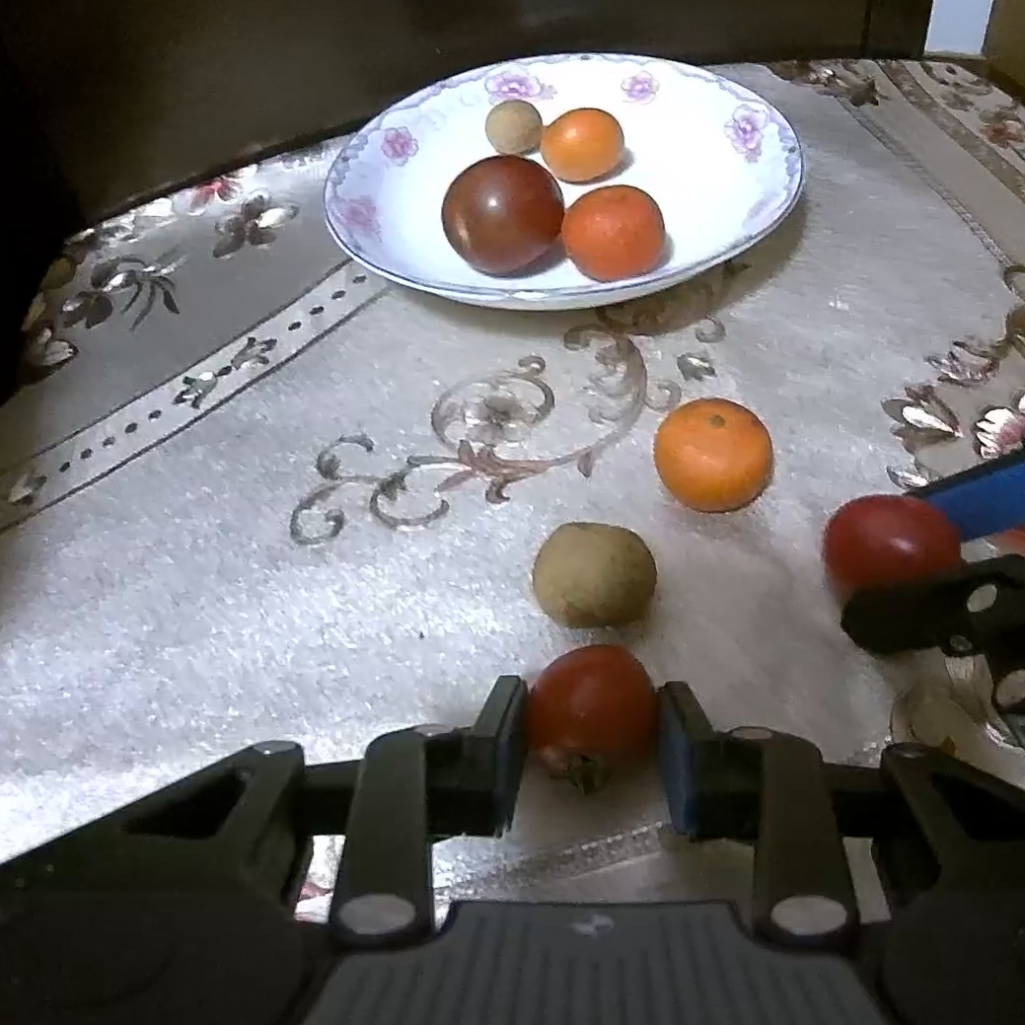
Input: When the wrist drifts right in the image from above the tangerine seen at (x=711, y=456), is it going toward or away from the small tan round fruit seen at (x=514, y=125)?
Output: away from
Input: If a point cloud filter discards everything nearer than a cutoff distance, which of the red tomato seen at (x=591, y=707) or the small tan round fruit seen at (x=514, y=125) could survive while the other is cut?
Output: the small tan round fruit
Input: A time-of-flight sensor at the camera times light round trips. Which gives the longer round trip: the red tomato seen at (x=591, y=707) or the dark red-brown tomato seen at (x=502, y=214)?
Output: the dark red-brown tomato
Input: If you stuck a marker halfway between the dark red-brown tomato seen at (x=502, y=214) and the tangerine seen at (x=711, y=456), which side of the marker would the tangerine seen at (x=711, y=456) be on, right or left?
Output: right
